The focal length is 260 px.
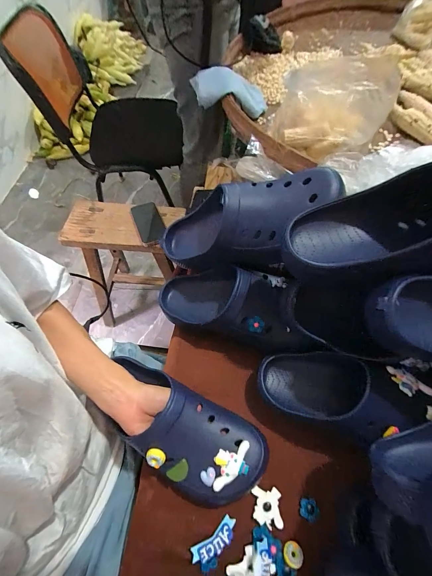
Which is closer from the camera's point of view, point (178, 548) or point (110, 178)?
point (178, 548)

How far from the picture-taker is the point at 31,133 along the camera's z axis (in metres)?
1.811

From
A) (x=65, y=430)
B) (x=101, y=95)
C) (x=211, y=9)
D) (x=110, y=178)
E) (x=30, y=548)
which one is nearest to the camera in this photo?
(x=65, y=430)

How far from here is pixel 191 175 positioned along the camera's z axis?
117.7 centimetres

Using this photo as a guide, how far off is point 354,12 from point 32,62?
1.444 meters

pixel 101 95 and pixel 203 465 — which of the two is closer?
pixel 203 465

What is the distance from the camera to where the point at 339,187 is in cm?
34.9

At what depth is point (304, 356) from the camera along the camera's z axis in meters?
0.390

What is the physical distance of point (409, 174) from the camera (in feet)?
0.860

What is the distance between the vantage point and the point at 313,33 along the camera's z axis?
1123 millimetres

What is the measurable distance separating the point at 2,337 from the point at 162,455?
0.746 ft

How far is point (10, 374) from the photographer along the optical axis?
213mm

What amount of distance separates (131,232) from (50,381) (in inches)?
23.23

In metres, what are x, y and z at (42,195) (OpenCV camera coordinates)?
(-1.106, -0.592, 1.682)

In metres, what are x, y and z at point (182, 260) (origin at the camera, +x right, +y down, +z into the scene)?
(-0.056, -0.045, 0.442)

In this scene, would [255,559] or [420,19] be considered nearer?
[255,559]

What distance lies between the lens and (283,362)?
401 mm

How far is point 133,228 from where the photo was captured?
78.6cm

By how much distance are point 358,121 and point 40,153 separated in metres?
2.107

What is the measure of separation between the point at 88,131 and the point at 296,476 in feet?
7.830

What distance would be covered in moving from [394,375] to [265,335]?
0.168 metres

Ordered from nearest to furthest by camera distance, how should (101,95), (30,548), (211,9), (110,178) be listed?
(30,548) → (211,9) → (110,178) → (101,95)

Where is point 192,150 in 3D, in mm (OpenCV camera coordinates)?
(-95, -561, 1074)
